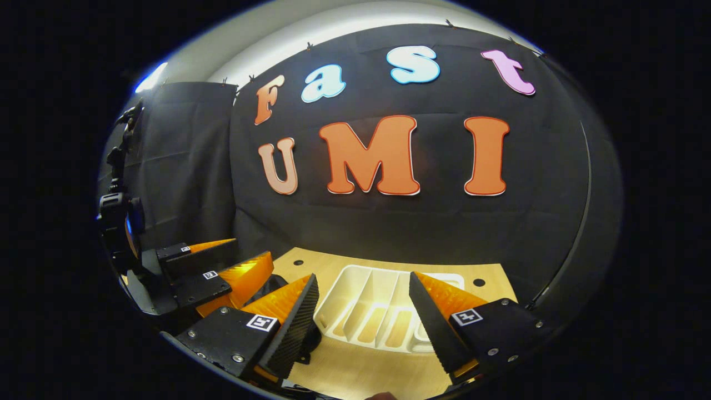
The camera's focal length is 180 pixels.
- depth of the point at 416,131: 49 cm
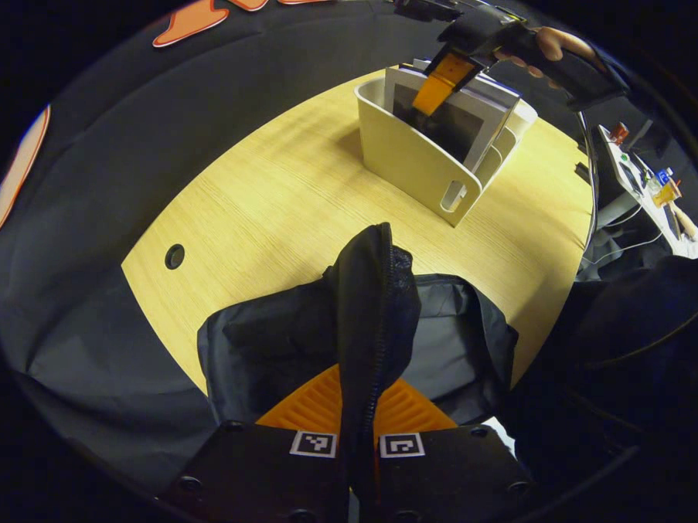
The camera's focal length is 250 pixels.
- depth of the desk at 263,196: 43 cm
